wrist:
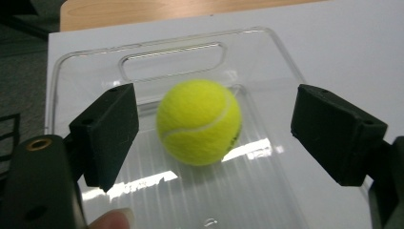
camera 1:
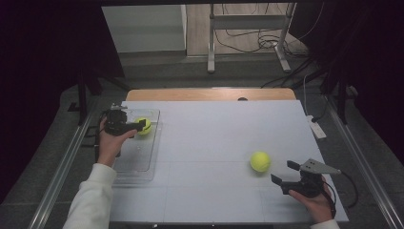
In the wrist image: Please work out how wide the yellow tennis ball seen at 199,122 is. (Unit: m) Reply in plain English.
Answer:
For the yellow tennis ball seen at 199,122, the width is 0.060 meters.
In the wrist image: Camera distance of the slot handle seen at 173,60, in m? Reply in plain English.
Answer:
The distance between the lens and the slot handle seen at 173,60 is 0.238 meters.
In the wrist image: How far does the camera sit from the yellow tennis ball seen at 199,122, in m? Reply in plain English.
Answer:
Relative to the camera, the yellow tennis ball seen at 199,122 sits at a depth of 0.134 meters.
